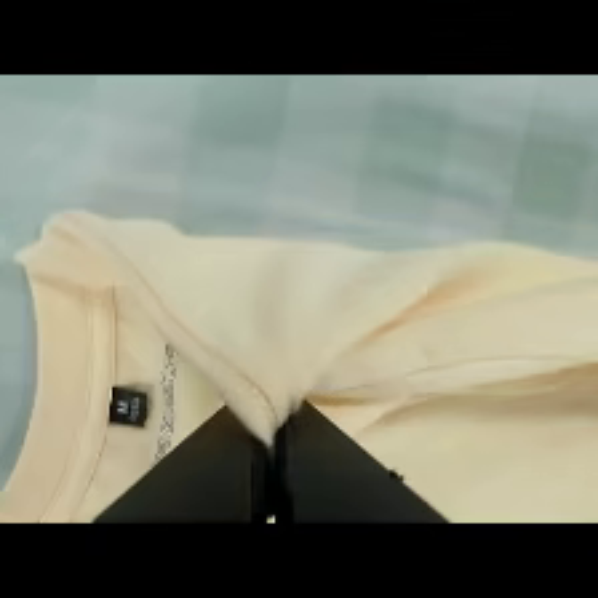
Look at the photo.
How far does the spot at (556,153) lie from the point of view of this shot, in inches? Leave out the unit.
12.4
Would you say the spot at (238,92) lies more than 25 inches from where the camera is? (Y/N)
N
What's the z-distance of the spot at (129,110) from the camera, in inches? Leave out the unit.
10.4
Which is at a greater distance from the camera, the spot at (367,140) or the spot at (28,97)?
spot at (367,140)
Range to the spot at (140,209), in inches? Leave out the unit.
10.6
